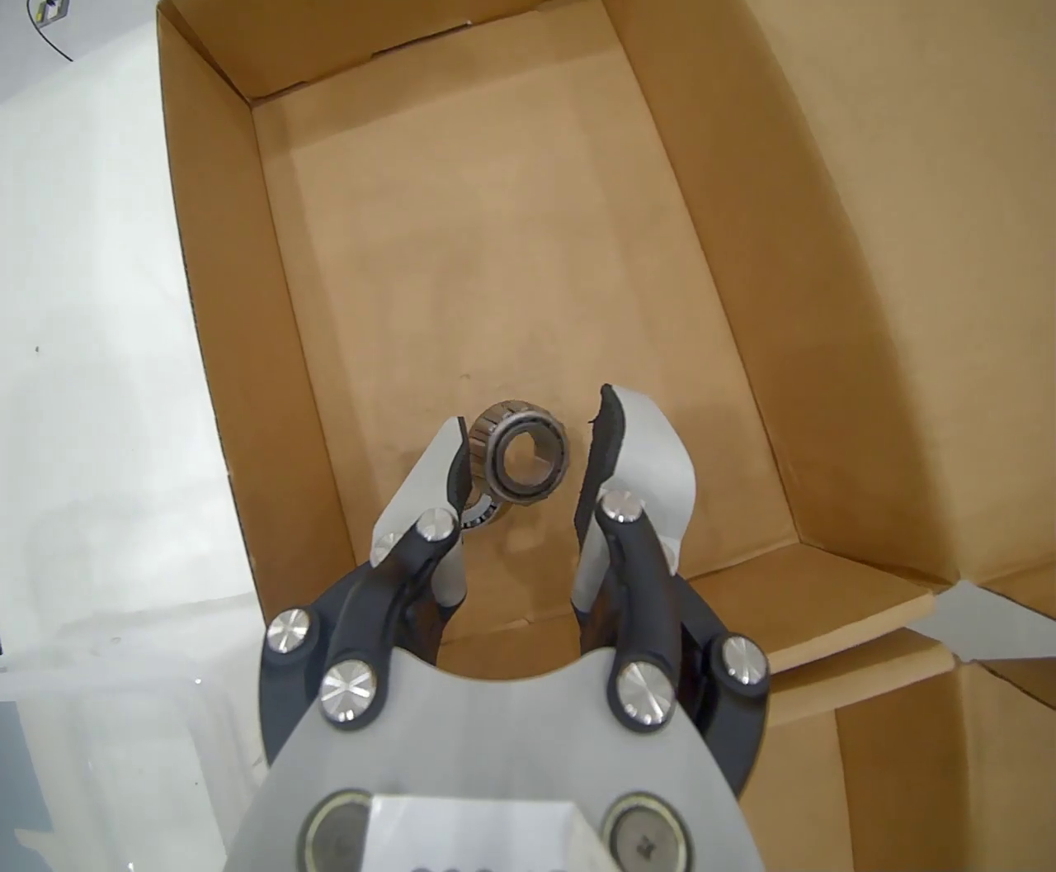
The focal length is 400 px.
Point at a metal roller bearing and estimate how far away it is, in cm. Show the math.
Position in the image: (504, 480)
Endpoints: (515, 399), (523, 504)
Apparent size = √((523 − 515)² + (504 − 399)²) = 105 px
Actual size ≈ 3.5 cm
Depth = focal length × actual size ÷ apparent size = 400 × 3.5 ÷ 105 = 13.3 cm
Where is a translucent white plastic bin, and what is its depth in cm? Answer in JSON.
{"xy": [134, 758], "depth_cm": 18.5}
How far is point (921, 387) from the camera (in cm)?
10.8
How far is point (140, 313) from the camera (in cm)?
20.2
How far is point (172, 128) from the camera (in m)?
0.14
